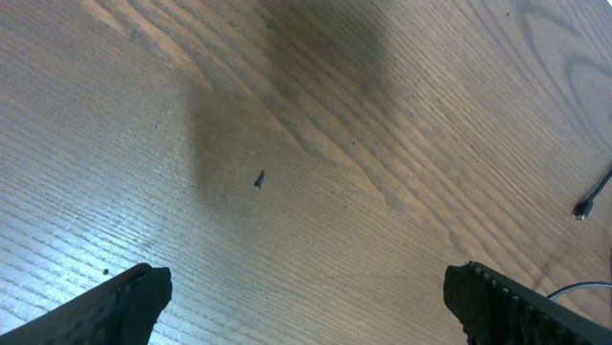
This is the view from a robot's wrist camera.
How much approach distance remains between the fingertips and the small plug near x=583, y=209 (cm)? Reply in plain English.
That'd be 22.8 cm.
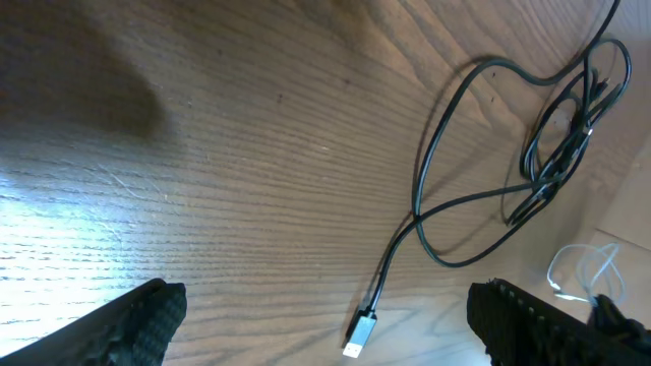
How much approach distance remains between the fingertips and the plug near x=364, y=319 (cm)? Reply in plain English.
That'd be 10.9 cm.
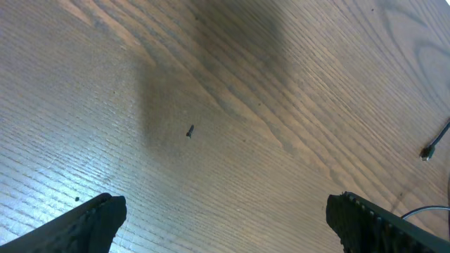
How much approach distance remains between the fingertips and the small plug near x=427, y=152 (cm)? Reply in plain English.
That'd be 23.0 cm.
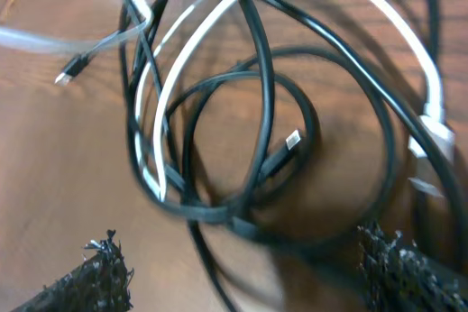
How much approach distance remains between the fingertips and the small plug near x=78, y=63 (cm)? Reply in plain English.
That'd be 26.2 cm.
